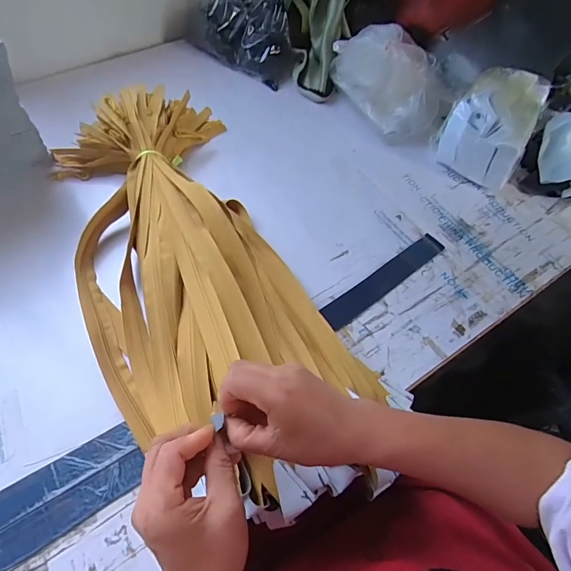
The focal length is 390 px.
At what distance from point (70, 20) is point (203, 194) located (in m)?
0.567

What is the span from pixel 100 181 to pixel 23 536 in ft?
1.673

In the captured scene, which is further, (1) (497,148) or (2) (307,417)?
(1) (497,148)

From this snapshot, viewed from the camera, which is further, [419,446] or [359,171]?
[359,171]

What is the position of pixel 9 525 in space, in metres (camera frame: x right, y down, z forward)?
(-0.290, 0.253, 0.407)

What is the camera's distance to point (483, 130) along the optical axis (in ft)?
2.048

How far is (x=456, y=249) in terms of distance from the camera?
619mm

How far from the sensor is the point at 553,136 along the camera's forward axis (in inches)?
26.91

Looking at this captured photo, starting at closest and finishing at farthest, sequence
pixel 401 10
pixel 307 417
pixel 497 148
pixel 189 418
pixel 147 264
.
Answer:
pixel 307 417 → pixel 189 418 → pixel 147 264 → pixel 497 148 → pixel 401 10

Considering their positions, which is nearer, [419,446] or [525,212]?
[419,446]

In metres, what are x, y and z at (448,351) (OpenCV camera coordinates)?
(0.222, 0.090, 0.528)

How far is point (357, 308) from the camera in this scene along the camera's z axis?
59.9 centimetres

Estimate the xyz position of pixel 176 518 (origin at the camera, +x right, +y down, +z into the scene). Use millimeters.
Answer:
(-72, 154, 256)

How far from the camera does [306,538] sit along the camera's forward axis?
17.25 inches

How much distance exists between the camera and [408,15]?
2.748 feet

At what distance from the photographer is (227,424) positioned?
1.037 ft

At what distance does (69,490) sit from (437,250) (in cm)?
59.1

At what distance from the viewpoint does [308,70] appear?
2.696 feet

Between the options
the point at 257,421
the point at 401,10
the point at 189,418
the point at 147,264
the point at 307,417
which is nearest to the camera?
the point at 307,417

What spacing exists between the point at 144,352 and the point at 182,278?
0.107 meters

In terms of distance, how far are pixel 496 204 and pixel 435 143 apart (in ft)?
0.507

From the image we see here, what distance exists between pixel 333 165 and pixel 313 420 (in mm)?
534

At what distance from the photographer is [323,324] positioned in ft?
1.695
